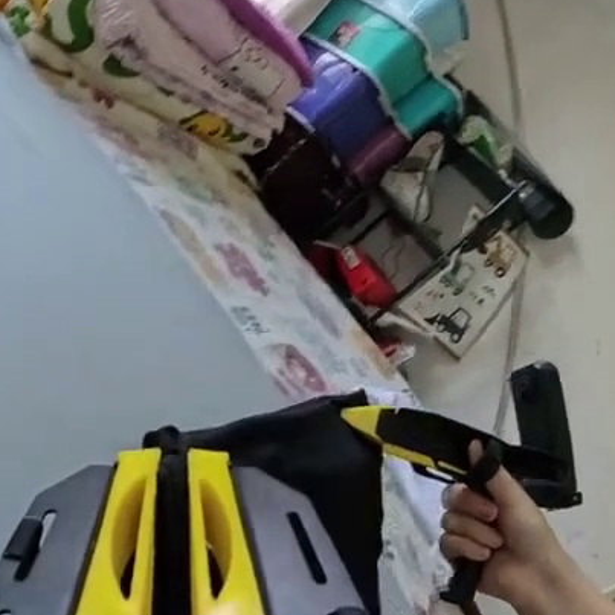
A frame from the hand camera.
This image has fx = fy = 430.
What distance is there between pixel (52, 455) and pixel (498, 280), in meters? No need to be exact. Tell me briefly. The Euclidean distance from pixel (52, 455) to pixel (498, 280) measures 2.82 m.
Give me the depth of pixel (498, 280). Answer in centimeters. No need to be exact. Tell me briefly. The distance from the camera to pixel (498, 280) is 269 cm.
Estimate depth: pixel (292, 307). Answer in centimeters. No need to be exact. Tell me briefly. The camera is separated from pixel (292, 307) by 106 cm.
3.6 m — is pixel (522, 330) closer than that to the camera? yes
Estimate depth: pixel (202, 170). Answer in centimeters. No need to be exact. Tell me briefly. In this image, the depth of pixel (202, 170) is roughly 141 cm.
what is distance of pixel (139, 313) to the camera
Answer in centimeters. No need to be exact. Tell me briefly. The camera sees pixel (139, 313) at a depth of 45 cm.
